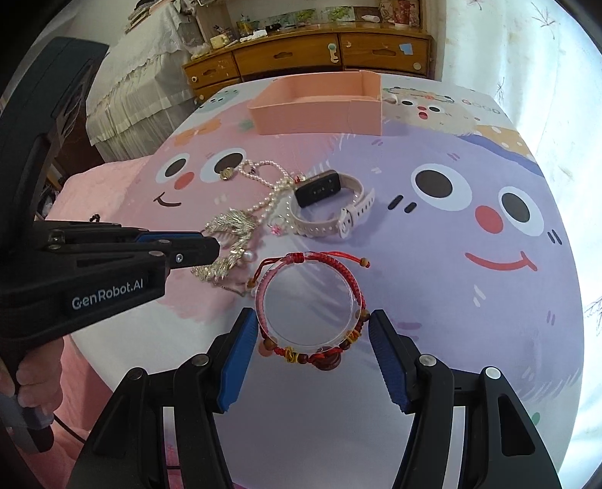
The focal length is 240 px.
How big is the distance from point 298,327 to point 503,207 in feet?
0.77

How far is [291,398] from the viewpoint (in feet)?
0.45

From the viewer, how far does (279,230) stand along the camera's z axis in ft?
0.69

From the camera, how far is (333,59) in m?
0.73

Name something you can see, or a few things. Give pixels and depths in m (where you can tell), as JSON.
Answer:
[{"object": "wooden dresser", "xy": [310, 56], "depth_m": 0.741}, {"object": "red braided bracelet", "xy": [303, 262]}]

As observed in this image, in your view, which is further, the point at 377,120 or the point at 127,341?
the point at 377,120

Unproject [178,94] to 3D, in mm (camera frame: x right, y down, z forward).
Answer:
(-731, -888, 1035)

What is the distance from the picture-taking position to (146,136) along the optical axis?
4.171ft

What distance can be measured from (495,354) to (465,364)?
2.9cm

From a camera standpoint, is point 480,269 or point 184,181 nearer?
point 480,269

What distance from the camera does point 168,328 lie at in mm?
182

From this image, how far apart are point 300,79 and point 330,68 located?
0.65m

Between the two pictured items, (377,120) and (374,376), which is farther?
(377,120)

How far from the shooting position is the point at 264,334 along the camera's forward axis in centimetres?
11.9

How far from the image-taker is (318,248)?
0.19m

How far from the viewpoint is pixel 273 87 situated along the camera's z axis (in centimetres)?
32.4

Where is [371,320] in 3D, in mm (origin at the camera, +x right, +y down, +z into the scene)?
(35, 38, 111)

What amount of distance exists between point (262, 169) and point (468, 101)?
0.40 meters
